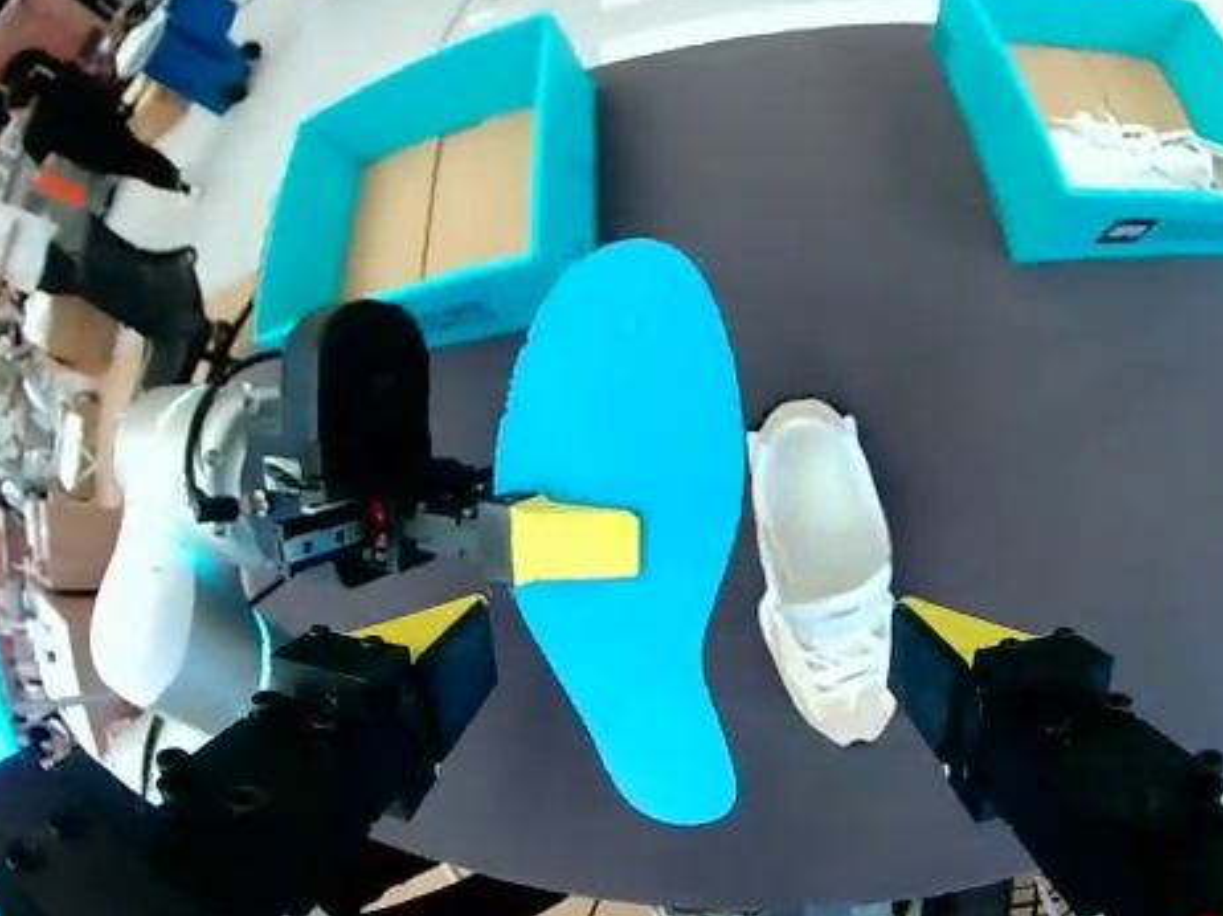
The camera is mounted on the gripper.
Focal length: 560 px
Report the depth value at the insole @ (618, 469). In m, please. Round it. I'd estimate 0.18m.
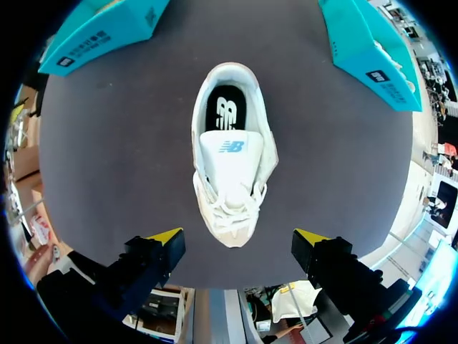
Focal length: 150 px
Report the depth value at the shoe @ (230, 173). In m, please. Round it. I'd estimate 0.18m.
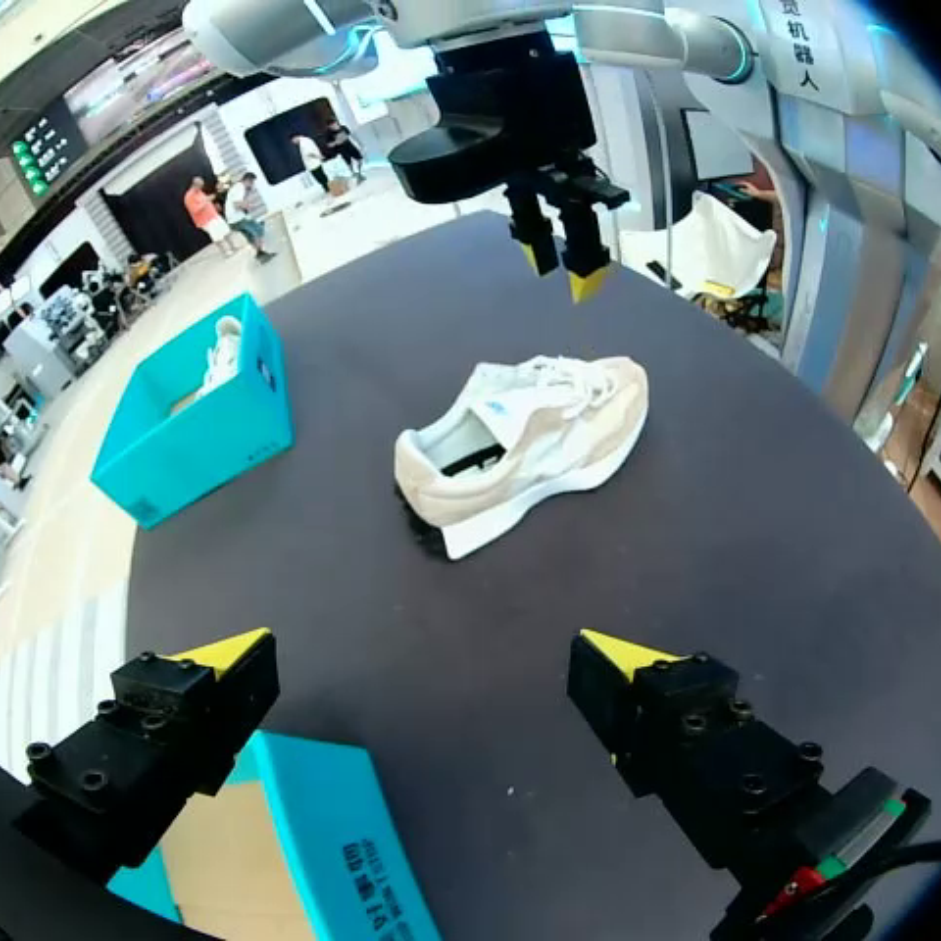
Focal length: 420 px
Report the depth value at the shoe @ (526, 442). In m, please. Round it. I'd estimate 0.33m.
